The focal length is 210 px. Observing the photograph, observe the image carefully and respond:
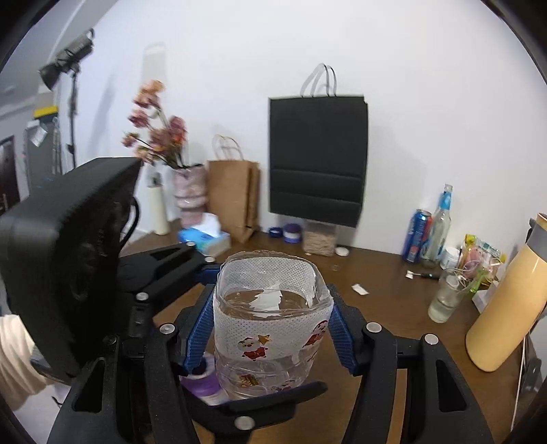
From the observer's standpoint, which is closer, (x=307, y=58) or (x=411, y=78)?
(x=411, y=78)

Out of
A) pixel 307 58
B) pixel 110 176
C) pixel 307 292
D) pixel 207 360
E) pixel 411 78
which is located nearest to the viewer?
pixel 110 176

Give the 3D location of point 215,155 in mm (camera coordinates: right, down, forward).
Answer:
(-199, -277, 715)

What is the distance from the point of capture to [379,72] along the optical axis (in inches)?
15.85

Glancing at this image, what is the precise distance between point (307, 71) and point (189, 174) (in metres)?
0.512

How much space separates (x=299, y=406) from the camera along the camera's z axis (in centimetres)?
22.4

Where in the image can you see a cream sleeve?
(15, 362)

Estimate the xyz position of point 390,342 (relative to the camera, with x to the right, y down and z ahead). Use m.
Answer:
(0.048, 0.044, 0.066)

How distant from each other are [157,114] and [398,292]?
2.635 ft

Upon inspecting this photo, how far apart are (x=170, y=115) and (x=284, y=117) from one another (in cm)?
54.8

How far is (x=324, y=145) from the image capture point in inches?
18.15

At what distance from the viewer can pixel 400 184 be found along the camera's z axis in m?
0.527

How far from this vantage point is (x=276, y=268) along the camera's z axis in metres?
0.135

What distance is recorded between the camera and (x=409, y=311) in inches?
15.02

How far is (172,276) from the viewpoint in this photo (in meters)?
0.130

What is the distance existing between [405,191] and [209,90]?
74.2 centimetres

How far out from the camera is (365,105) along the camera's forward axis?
0.377 meters
